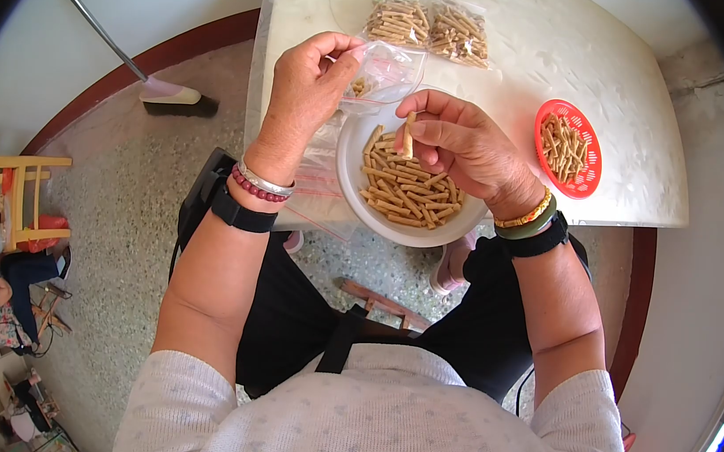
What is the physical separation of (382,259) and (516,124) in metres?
0.55

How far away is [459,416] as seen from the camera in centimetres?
19.4

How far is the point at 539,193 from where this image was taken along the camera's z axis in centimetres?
20.4

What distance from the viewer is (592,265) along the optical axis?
86.3cm

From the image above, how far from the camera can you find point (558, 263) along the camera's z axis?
0.21 m

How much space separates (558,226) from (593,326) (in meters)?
0.13

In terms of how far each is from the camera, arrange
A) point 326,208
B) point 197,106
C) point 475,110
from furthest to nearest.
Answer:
point 197,106 → point 326,208 → point 475,110

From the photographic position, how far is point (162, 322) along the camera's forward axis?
209mm

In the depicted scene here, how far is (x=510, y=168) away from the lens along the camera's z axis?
19.8 cm

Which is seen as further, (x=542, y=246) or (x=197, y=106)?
(x=197, y=106)

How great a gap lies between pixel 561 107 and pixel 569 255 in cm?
29.3

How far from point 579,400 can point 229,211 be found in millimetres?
370

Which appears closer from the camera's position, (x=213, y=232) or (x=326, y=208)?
(x=213, y=232)

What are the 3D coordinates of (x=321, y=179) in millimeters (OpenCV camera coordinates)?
(-55, -63, 365)

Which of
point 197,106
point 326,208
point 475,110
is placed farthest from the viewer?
point 197,106

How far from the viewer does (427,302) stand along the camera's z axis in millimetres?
819

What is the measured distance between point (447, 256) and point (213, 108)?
89.4 centimetres

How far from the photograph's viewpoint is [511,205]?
219 mm

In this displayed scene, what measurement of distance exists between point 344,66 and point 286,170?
0.10 meters

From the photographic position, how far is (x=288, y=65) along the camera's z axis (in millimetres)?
184

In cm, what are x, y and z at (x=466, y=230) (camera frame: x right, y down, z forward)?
(12.3, 0.3, 30.4)

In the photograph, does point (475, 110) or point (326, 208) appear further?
point (326, 208)

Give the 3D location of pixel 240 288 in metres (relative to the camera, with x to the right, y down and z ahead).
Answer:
(-0.124, 0.063, 0.254)
